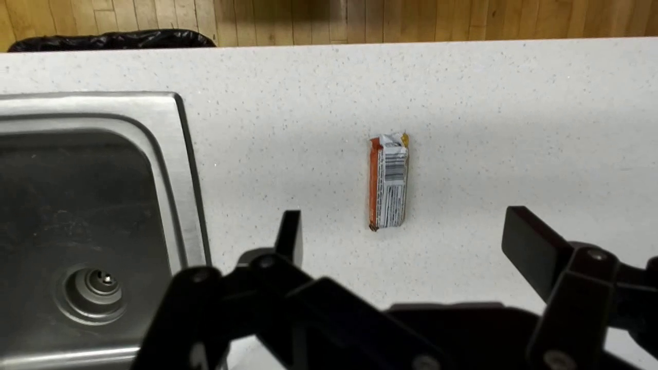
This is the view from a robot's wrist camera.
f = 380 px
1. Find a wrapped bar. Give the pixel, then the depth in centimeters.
column 389, row 179, 43 centimetres
